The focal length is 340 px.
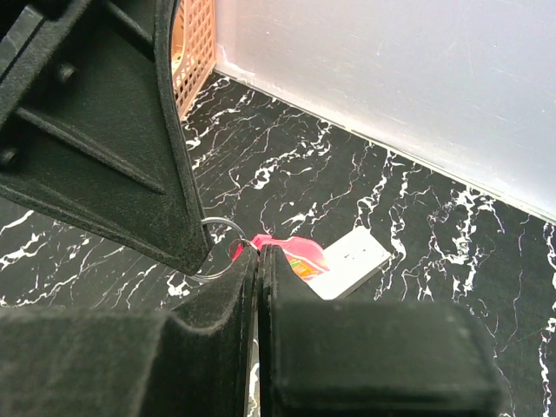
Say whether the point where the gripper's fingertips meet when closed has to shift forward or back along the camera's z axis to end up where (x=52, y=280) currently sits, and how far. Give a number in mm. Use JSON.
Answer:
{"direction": "forward", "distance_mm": 241}

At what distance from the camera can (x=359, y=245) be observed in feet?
1.38

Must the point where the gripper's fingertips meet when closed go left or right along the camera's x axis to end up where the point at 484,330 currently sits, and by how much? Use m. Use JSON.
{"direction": "right", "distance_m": 0.028}

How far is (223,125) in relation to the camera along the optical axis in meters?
0.57

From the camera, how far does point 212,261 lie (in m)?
0.43

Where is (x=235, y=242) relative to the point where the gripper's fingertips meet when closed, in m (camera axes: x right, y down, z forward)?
(-0.047, 0.023, 0.288)

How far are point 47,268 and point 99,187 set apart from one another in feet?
1.19

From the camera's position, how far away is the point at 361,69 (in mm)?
544

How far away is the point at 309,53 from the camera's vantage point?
0.57 metres

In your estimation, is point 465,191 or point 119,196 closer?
point 119,196

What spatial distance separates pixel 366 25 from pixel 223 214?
0.35 m

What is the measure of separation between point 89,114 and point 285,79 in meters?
0.56

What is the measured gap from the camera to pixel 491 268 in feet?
1.51

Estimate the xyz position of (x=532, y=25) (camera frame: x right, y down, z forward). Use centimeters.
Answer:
(30.6, -22.5, 40.9)

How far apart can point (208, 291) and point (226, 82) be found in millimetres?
618

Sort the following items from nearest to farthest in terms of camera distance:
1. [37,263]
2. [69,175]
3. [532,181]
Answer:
[69,175]
[37,263]
[532,181]

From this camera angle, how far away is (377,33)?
0.50 meters

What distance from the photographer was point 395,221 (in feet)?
1.61

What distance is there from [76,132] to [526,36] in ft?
1.70

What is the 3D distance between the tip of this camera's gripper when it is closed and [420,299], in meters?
0.34

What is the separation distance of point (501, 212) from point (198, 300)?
570mm

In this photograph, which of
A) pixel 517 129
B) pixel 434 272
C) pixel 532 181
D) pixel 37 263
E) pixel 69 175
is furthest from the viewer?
pixel 532 181

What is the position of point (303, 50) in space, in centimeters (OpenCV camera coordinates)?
(4.2, -27.1, 57.4)

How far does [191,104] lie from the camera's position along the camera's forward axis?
1.949 ft

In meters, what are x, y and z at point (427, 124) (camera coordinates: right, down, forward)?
(0.241, -0.141, 0.549)

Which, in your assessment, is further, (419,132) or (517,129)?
(419,132)

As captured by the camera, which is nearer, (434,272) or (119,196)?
(119,196)
